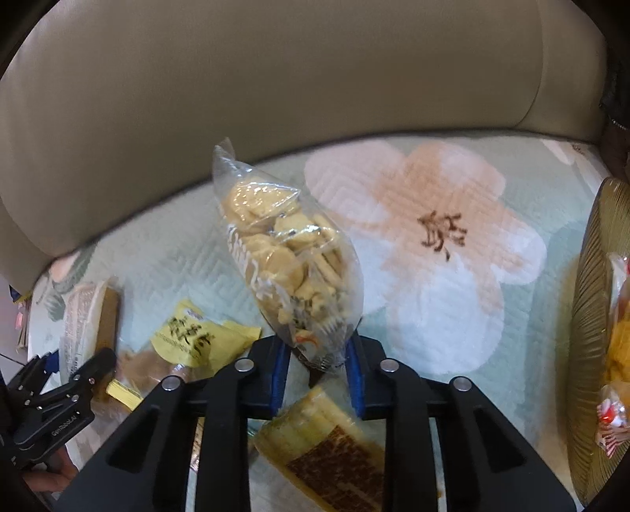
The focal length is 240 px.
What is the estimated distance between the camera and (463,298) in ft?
0.38

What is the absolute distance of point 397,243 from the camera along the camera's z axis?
0.453ft

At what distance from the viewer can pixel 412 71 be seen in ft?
0.41

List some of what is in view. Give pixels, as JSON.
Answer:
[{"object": "bread packet", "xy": [85, 315]}, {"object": "ribbed gold plate", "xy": [595, 315]}, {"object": "wafer pack", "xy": [327, 445]}]

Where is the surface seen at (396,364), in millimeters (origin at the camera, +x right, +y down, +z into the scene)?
(29, 38, 78)

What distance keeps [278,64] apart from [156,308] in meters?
0.18

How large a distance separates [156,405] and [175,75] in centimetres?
17.6

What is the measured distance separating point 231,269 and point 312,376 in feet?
0.27

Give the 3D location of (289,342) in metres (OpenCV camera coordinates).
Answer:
(-0.010, 0.034, 0.092)

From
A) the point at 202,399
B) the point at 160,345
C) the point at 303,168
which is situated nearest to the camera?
the point at 202,399

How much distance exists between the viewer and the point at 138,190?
167 mm

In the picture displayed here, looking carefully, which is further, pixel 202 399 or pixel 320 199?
pixel 320 199

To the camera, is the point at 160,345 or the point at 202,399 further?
the point at 160,345

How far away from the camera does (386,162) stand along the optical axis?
6.48 inches

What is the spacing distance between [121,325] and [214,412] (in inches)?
5.96

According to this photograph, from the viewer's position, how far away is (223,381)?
2.70 inches

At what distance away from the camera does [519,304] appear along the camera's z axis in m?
0.11

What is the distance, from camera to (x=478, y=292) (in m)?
0.12
